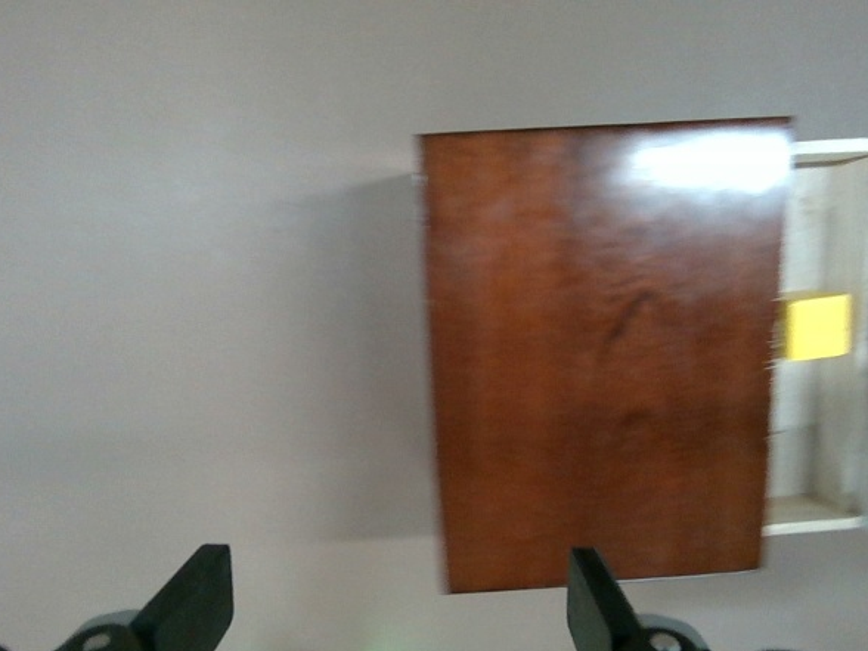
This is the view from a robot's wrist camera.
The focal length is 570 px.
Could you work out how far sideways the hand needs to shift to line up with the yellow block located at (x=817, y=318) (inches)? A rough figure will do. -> right 12 in
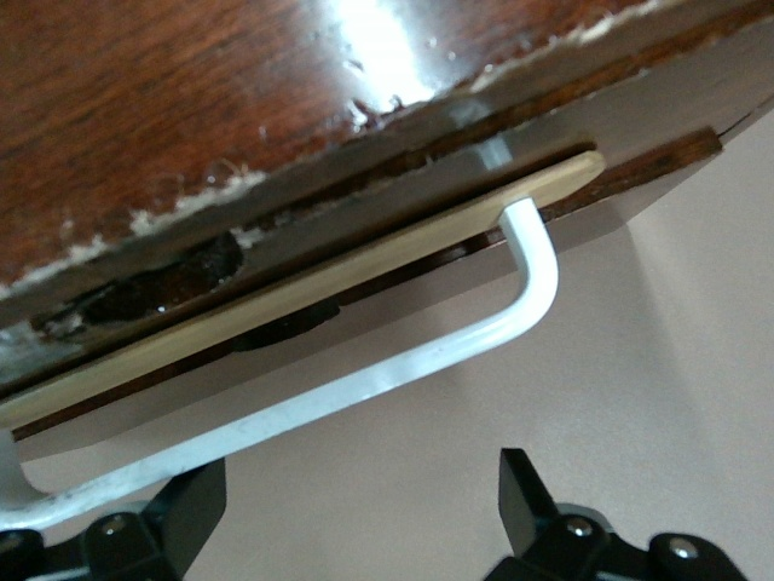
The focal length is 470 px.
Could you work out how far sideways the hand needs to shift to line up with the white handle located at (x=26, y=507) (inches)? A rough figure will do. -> left 3 in
